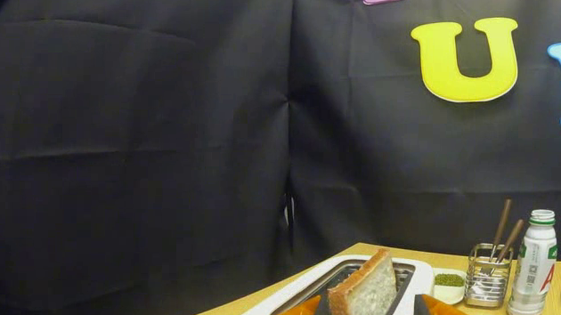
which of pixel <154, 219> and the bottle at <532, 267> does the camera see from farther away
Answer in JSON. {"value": "pixel <154, 219>"}
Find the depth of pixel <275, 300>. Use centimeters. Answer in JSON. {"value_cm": 21.6}
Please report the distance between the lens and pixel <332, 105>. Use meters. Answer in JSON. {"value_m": 0.918}
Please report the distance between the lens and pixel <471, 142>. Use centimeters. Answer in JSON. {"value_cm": 63.3}
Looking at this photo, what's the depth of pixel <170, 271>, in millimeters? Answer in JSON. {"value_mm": 740}
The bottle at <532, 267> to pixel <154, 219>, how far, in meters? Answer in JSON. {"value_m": 0.841}
